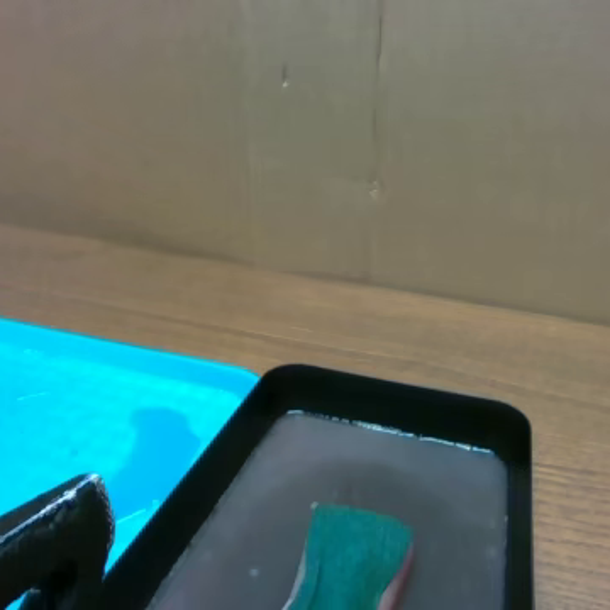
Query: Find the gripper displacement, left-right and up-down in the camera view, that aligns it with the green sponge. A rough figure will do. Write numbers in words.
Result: one centimetre left / seventeen centimetres down
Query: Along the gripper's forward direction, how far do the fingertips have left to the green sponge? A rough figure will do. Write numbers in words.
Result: fifteen centimetres
